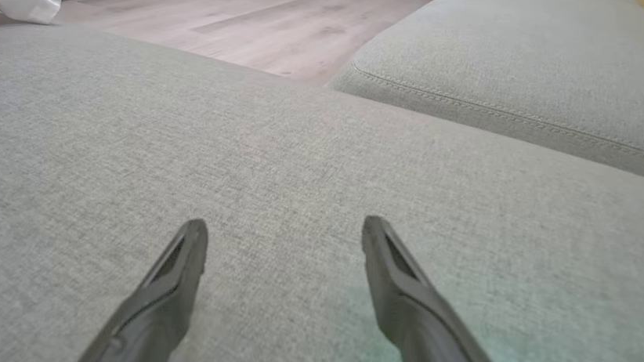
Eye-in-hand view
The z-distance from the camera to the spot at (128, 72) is 241 millimetres.
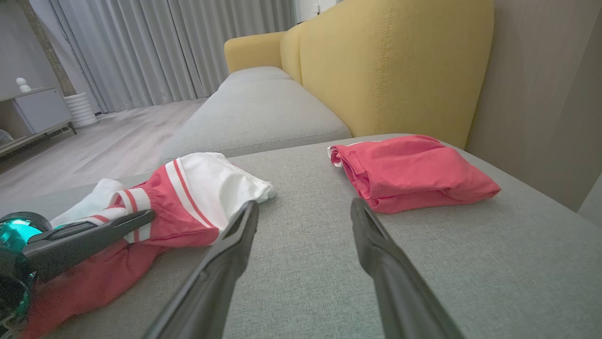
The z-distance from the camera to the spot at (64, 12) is 2595 millimetres.
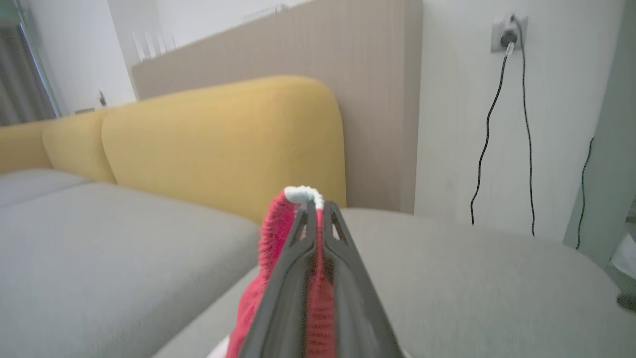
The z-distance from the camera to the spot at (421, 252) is 387 millimetres.
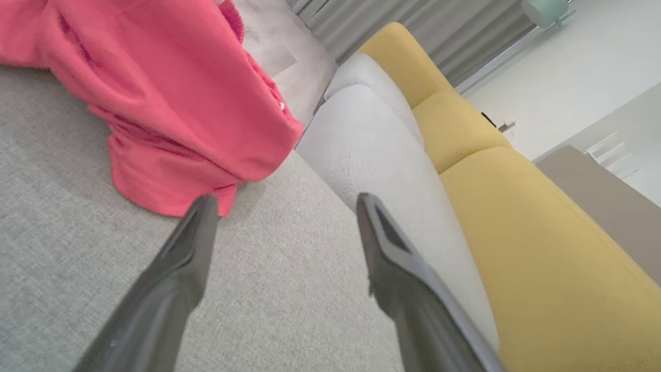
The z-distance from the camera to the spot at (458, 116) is 2119 millimetres.
